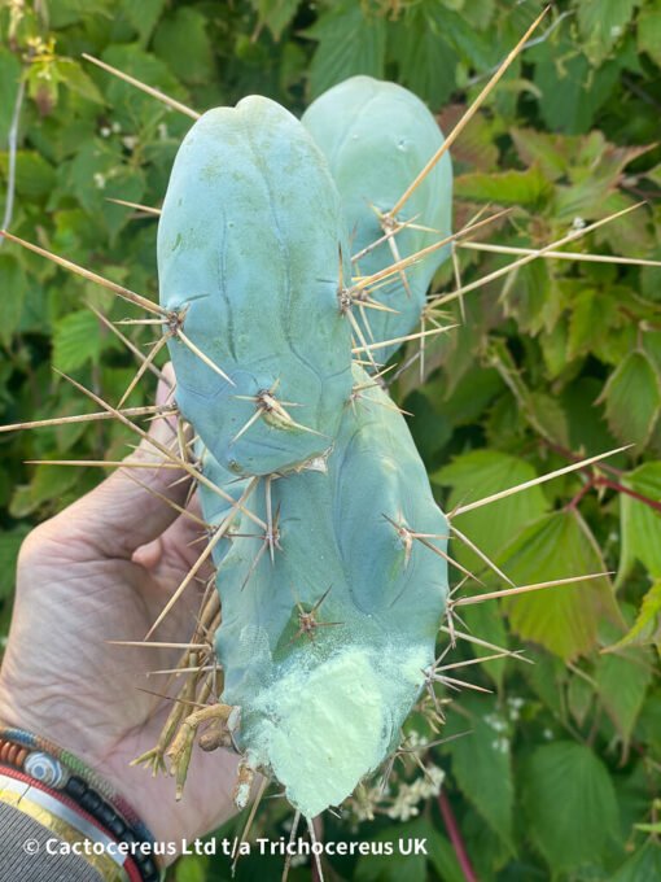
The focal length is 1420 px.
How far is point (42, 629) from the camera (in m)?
0.59
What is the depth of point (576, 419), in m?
0.71
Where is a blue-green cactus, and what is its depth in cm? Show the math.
Position in the image: (324, 452)
Edges: (272, 104), (329, 804)
Size in the image = sqrt((329 - 272)**2 + (804 - 104)**2) = 702 px
True size ~ 20.5 cm
Distance from the camera = focal length * true size / size in the image = 1420 * 20.5 / 702 = 41.5 cm
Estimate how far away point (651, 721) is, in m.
0.71
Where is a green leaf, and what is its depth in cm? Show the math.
Position in the image: (559, 603)
Edges: (548, 515), (568, 658)
Size in the image = sqrt((568 - 548)**2 + (658 - 515)**2) = 144 px
True size ~ 6.1 cm
Distance from the camera = focal length * true size / size in the image = 1420 * 6.1 / 144 = 60.2 cm
